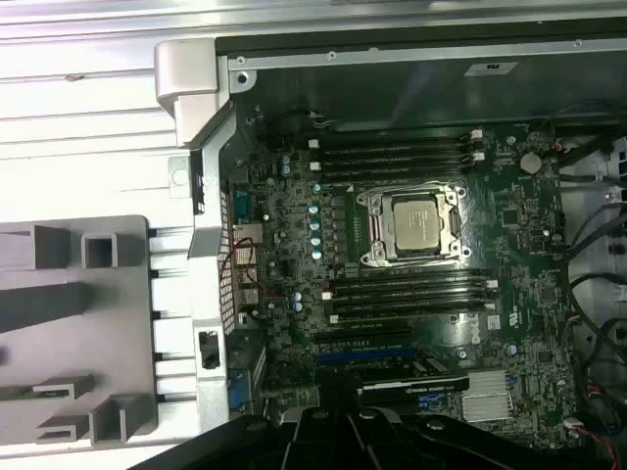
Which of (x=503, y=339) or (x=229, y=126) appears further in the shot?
(x=503, y=339)

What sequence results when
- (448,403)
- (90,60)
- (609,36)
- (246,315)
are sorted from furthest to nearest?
(90,60), (448,403), (246,315), (609,36)

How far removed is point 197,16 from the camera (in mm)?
382

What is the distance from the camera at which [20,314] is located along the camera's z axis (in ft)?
0.92

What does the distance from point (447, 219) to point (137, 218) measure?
0.29 meters

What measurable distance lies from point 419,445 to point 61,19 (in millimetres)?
477

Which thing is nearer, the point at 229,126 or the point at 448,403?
the point at 229,126

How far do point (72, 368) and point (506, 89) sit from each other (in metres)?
0.44

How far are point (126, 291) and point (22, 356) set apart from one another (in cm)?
11.4

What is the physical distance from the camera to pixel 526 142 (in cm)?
36.4

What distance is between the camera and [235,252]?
32.8cm

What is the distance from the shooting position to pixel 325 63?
0.21 metres

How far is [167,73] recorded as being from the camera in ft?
0.69

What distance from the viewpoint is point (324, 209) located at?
1.175ft

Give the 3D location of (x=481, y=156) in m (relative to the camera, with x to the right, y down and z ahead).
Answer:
(0.151, -0.075, 0.344)

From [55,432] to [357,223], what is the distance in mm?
329

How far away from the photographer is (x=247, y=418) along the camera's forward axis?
0.11 m

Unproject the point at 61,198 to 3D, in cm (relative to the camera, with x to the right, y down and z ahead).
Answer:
(-24.3, -4.1, 37.3)

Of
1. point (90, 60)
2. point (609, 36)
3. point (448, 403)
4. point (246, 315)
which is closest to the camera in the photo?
point (609, 36)

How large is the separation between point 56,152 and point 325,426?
39.3cm

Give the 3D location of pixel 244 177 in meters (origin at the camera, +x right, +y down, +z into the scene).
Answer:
(-0.058, -0.054, 0.333)

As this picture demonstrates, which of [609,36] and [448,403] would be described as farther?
[448,403]

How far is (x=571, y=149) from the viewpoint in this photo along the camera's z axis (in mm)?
370
